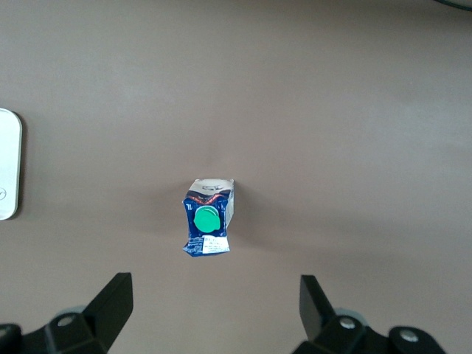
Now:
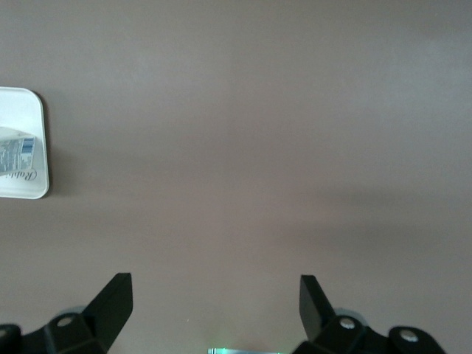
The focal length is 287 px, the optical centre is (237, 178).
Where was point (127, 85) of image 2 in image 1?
[111, 116]
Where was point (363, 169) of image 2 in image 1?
[336, 222]
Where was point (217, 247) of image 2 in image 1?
[183, 286]
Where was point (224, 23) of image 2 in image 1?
[211, 68]
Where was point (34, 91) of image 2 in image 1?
[15, 113]
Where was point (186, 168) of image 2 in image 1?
[160, 203]
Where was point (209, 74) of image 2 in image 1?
[192, 114]
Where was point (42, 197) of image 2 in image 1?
[8, 218]
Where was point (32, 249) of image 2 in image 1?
out of view
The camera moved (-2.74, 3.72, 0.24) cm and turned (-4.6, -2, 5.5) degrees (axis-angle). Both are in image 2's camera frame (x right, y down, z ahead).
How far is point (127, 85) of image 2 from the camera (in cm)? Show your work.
In image 1: (111, 116)
Lens distortion: small
Without the rotation = (111, 116) rotated by (4.6, 2, -5.5) degrees = (114, 105)
Shift in y = 105 - 85 = 20 px
Pixels from centre = 105 - 178 = -73 px
Depth = (focal length × move down - pixels from centre × move ahead) / shift = (287 × 3.72 - (-73) × 0.24) / 20 = (1067.64 - (-17.52)) / 20 = 1085.16 / 20 = 54.3 cm
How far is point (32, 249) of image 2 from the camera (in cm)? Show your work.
In image 1: out of view, so can't triangulate
Estimated depth ≈ 62.0 cm
